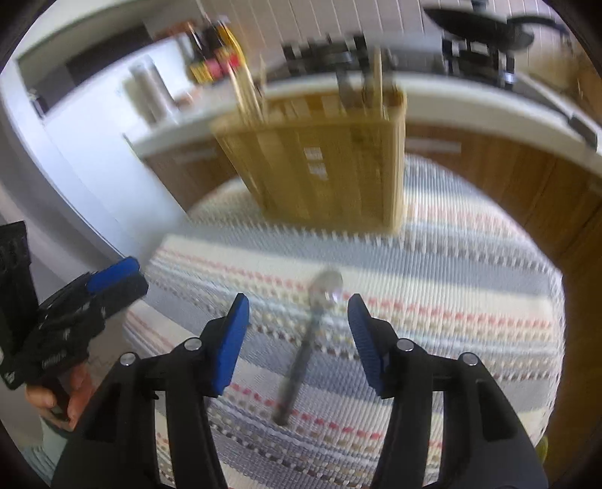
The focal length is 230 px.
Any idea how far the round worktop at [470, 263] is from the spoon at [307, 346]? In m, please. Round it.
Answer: 0.19
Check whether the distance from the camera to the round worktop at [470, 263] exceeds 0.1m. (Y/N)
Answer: Y
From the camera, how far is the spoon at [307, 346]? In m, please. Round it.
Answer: 0.21
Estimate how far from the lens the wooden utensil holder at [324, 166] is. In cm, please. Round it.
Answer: 20
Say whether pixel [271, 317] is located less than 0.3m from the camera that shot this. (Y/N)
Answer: Y
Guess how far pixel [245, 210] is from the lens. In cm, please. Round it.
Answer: 34
